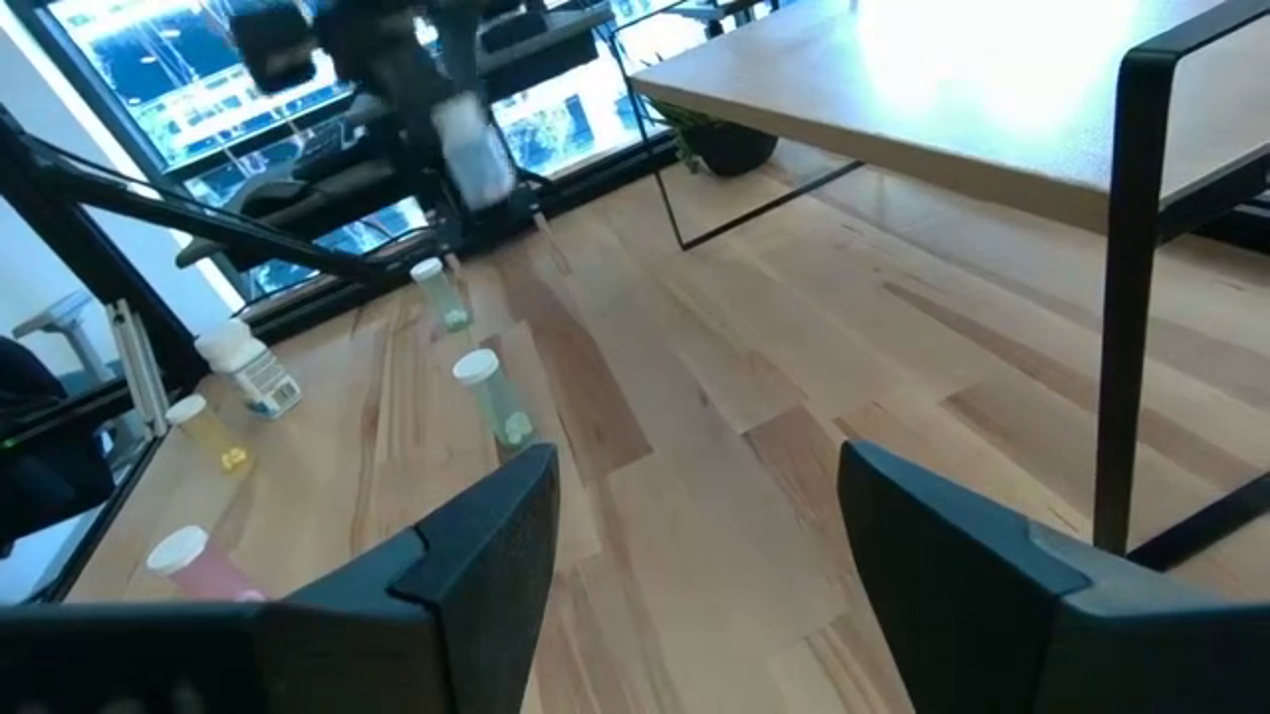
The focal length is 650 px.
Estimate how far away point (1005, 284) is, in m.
0.379
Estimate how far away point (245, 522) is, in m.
0.436
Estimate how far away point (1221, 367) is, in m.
0.285
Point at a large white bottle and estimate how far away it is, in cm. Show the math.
Location: (483, 171)
Endpoints: (447, 163), (499, 137)
Apparent size = sqrt((499 - 447)^2 + (163 - 137)^2) = 58 px
True size: about 6.2 cm
Distance = focal length * true size / apparent size = 650 * 6.2 / 58 = 69.5 cm
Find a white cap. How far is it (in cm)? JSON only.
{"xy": [179, 548], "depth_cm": 32.5}
